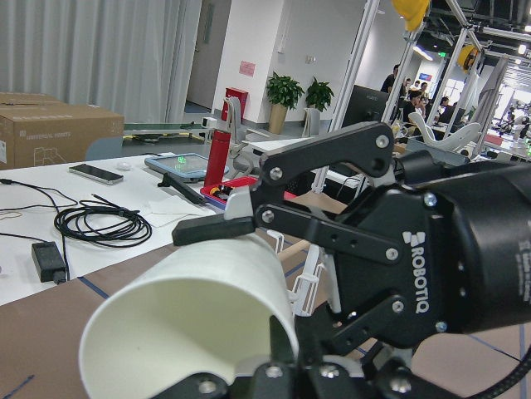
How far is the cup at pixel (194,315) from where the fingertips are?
6.3 centimetres

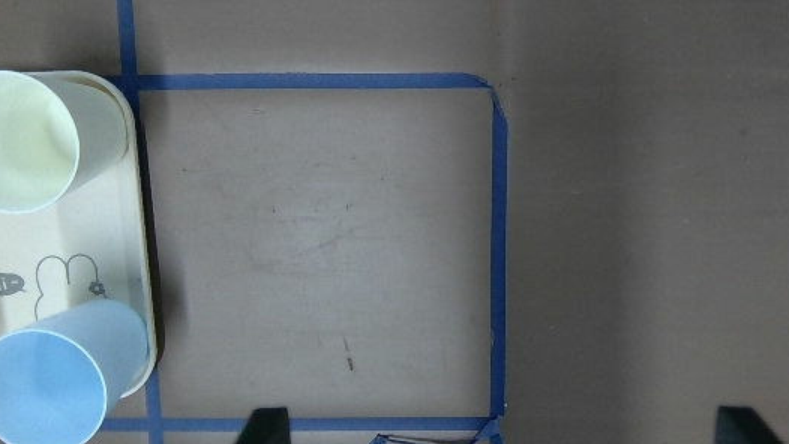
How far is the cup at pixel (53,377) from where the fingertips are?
40.6 centimetres

